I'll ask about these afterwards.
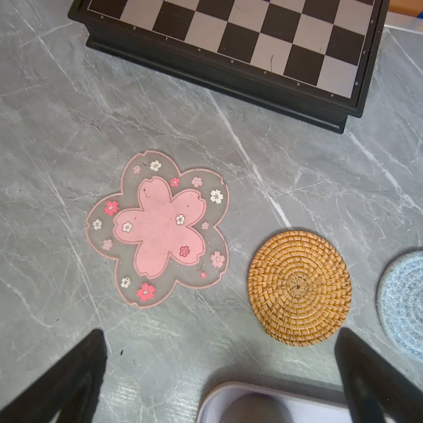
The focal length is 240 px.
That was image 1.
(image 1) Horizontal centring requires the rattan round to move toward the left.
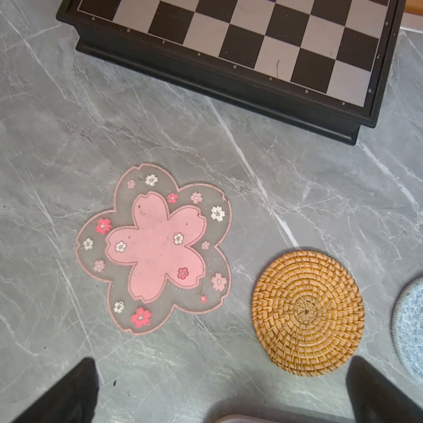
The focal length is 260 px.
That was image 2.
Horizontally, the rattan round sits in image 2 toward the right.
